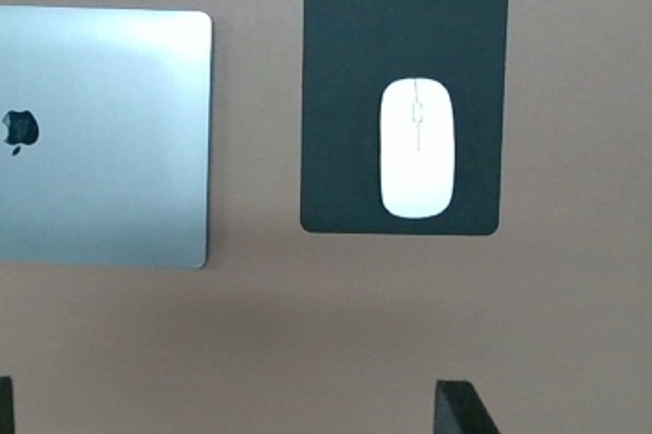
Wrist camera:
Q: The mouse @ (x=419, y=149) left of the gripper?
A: No.
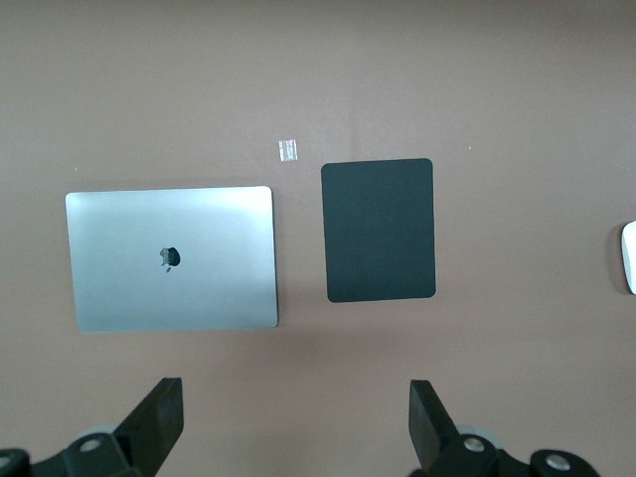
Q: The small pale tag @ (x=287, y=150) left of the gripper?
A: Yes.
